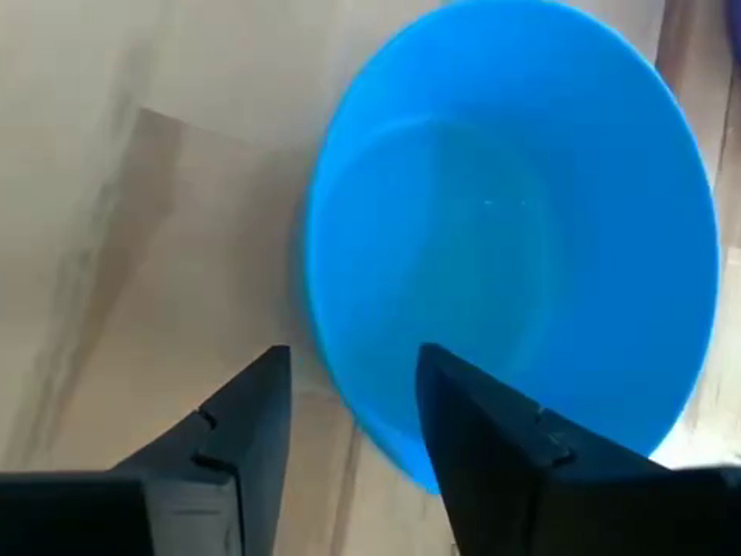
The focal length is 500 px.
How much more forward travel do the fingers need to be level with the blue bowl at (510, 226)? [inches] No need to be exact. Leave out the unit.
2
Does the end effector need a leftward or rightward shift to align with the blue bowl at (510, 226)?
right
